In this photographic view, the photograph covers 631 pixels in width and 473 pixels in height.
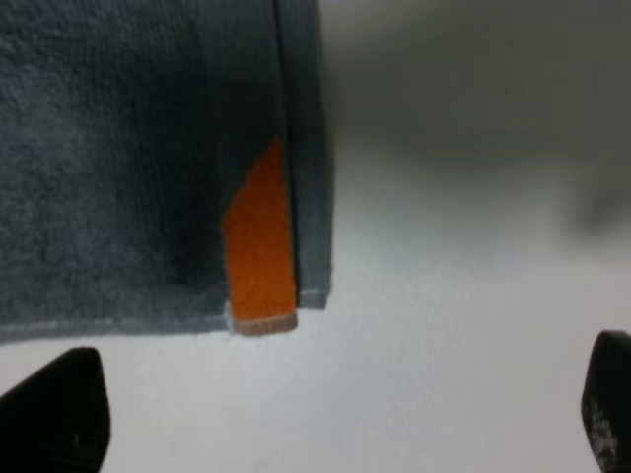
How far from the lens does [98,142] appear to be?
146 mm

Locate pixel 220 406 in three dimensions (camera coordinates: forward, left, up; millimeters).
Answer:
(173, 27, -50)

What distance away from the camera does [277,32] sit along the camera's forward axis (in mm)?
140

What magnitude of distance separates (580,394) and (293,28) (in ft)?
0.41

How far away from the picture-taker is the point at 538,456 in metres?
0.17

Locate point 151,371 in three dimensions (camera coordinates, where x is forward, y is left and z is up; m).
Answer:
(0.170, 0.046, -0.039)

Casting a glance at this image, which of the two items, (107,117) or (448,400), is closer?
(107,117)

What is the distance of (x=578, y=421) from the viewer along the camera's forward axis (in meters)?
0.17

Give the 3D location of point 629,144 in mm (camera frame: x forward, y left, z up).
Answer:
(147, -77, 22)

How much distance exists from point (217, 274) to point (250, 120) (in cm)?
4.1

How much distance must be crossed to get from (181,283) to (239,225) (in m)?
0.02

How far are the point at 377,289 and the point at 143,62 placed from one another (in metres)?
0.08

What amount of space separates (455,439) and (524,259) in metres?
0.06

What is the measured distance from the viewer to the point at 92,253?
0.516 feet

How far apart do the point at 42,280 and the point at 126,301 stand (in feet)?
0.07

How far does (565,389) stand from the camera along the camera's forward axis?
16.7cm

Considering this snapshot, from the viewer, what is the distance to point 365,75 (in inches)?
5.71

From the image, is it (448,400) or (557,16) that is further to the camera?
(448,400)

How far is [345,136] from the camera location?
0.15 metres

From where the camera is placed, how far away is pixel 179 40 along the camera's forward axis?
0.14m
